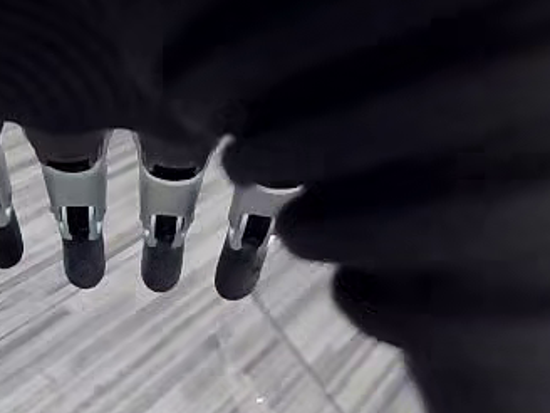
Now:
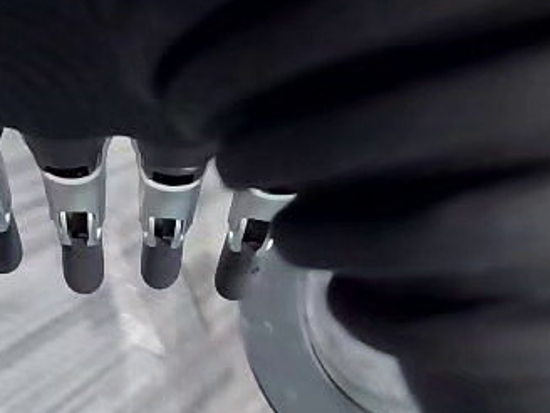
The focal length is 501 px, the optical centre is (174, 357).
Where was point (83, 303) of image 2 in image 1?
out of view
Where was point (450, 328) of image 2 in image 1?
on the gripper
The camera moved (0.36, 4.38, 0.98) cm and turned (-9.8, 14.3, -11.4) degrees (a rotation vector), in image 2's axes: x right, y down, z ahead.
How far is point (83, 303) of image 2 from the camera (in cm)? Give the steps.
In image 1: out of view, so can't triangulate
Depth ≈ 68.1 cm
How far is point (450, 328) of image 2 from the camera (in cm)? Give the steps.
In image 1: it moves with the camera, so can't triangulate
Depth ≈ 7.1 cm
